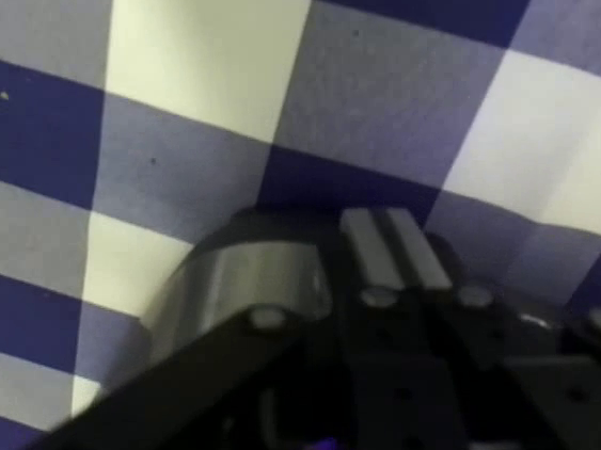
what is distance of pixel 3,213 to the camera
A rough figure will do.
23 cm
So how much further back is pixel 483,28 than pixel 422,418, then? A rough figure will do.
7 cm
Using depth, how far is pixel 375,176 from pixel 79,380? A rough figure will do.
14 cm
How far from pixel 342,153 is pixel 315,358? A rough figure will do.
8 cm
